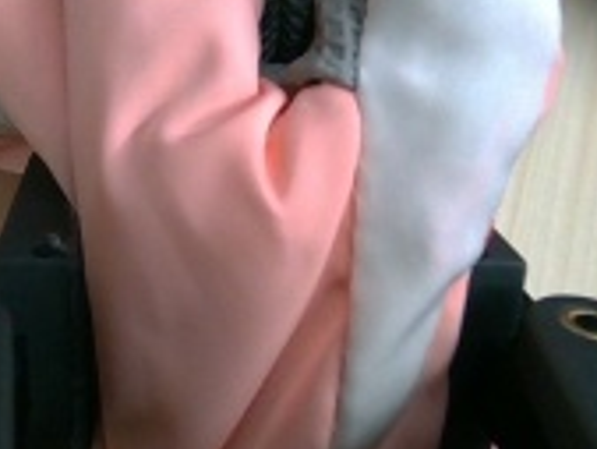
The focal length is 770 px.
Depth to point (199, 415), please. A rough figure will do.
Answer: 3 in
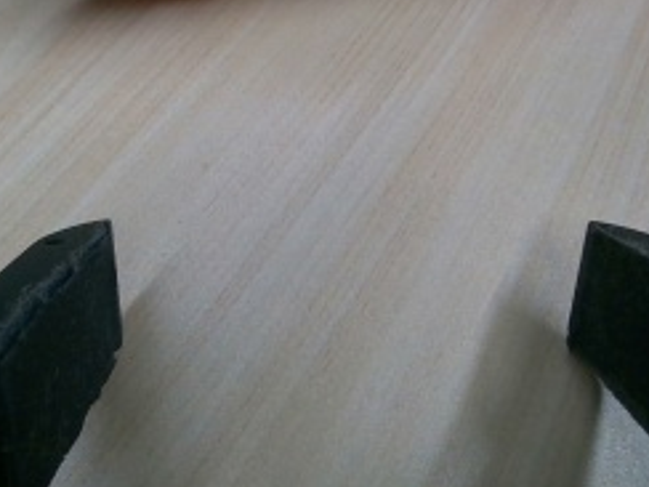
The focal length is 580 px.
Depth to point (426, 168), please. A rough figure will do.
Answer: 5 in
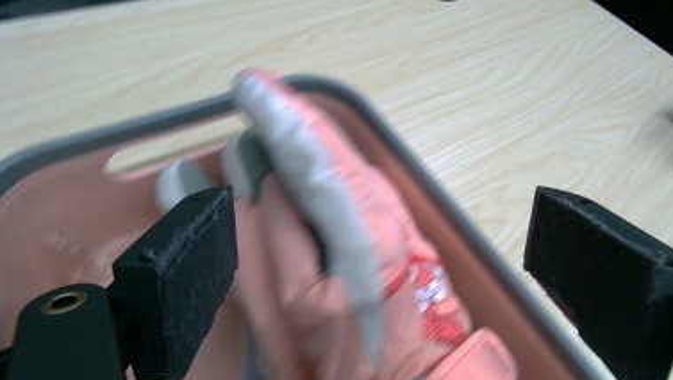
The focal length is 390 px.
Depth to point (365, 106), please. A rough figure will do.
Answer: 9 in
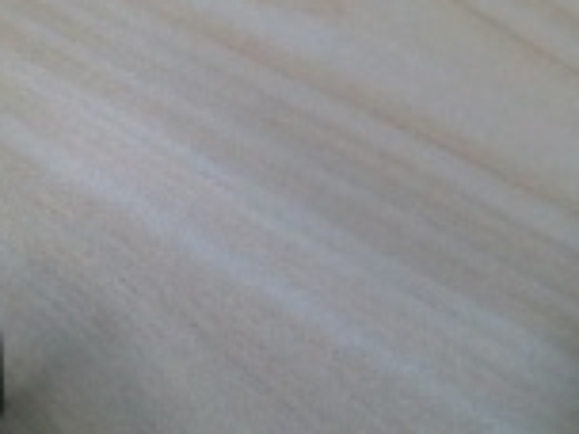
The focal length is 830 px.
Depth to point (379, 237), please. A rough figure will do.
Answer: 5 in
